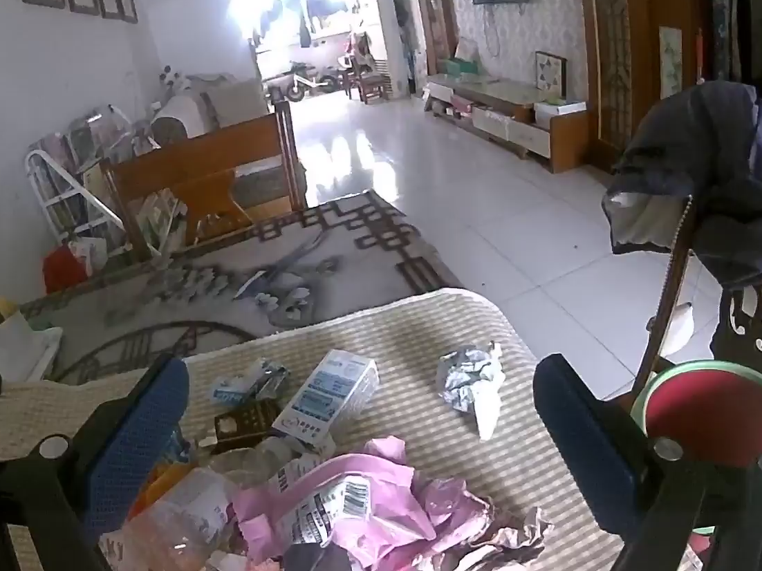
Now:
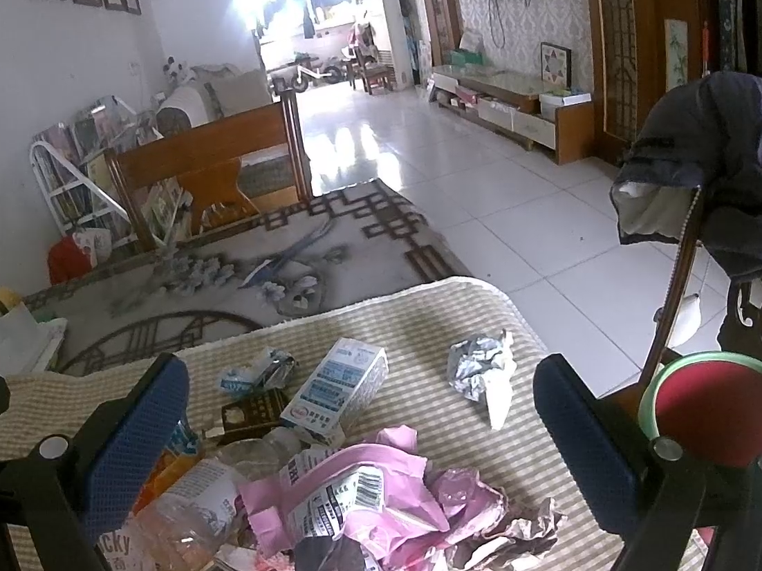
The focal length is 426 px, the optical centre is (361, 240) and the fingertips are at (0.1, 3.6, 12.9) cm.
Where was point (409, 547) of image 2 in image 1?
[397, 555]
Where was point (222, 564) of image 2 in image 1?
[215, 570]
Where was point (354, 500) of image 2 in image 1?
[342, 508]
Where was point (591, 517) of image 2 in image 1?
[582, 523]
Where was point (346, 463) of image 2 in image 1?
[334, 472]
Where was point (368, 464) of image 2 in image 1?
[355, 474]
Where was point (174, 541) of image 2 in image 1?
[167, 547]
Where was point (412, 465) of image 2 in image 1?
[399, 475]
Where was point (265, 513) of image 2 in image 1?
[255, 520]
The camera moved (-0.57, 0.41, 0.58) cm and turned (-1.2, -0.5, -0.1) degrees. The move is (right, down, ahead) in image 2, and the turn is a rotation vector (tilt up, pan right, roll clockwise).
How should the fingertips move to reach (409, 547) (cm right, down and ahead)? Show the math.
Match in image 1: (397, 555)
Lens distortion: too large to triangulate
Estimated depth ≈ 21.6 cm
Right of the camera ≈ 3.1 cm
Down from the camera ≈ 19.4 cm
From the fingertips = (right, down, depth) − fingertips = (3.1, 19.4, 21.6) − (0.1, 3.6, 12.9) = (3.0, 15.8, 8.7) cm
Between the fingers? no
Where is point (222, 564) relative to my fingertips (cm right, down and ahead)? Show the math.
Match in image 1: (215, 570)
Lens distortion: too large to triangulate
Estimated depth ≈ 21.1 cm
Right of the camera ≈ -9.2 cm
Down from the camera ≈ 21.5 cm
From the fingertips = (right, down, depth) − fingertips = (-9.2, 21.5, 21.1) − (0.1, 3.6, 12.9) = (-9.3, 17.9, 8.2) cm
Between the fingers? no
